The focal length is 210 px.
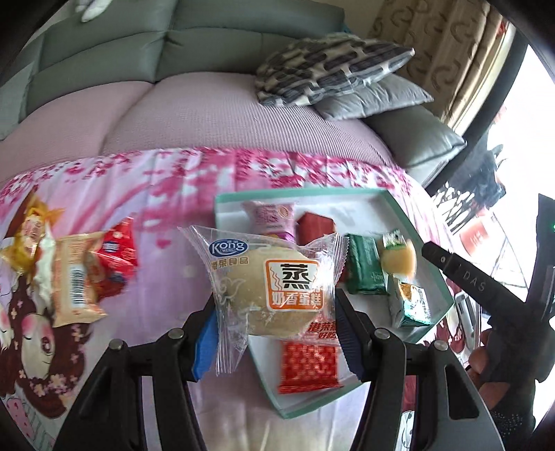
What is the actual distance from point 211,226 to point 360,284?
17.9cm

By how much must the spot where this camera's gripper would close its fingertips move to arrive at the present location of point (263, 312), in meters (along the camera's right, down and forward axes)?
(-0.006, -0.002, -0.038)

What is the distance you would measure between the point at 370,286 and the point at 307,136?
1.103ft

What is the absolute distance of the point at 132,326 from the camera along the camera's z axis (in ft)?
0.505

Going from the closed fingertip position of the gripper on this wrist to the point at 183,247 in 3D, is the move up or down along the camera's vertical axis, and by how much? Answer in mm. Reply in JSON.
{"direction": "up", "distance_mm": 26}

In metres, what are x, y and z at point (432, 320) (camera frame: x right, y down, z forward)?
(0.224, 0.116, 0.229)

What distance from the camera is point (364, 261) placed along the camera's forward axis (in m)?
0.229

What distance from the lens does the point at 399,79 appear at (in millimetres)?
444

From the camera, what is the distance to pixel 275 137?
38.6 cm

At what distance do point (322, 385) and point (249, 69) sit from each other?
36.87 inches

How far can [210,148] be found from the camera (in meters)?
0.328

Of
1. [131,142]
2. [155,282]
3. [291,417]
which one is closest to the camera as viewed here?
[291,417]

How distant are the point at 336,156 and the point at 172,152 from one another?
0.322 meters

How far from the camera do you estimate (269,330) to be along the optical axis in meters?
0.096

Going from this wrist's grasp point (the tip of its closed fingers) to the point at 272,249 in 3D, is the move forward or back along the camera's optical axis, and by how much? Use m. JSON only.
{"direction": "back", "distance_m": 0.021}

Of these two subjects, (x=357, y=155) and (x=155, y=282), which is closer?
(x=155, y=282)

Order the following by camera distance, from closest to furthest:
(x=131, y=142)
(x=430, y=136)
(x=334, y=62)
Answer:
(x=131, y=142) < (x=334, y=62) < (x=430, y=136)

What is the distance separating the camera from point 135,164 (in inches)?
10.24

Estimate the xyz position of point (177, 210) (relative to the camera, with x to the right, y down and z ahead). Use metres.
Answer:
(-0.120, -0.034, 0.237)

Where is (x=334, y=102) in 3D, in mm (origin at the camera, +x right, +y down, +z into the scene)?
(149, -351, 455)

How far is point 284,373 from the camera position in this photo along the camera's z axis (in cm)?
16.1

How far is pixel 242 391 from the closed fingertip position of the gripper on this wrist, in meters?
0.106

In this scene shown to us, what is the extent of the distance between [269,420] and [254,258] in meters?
0.157

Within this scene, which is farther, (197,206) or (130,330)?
(197,206)

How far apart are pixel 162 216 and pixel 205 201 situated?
0.058 meters

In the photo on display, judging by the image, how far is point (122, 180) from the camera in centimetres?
23.8

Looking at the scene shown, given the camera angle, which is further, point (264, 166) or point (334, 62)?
point (334, 62)
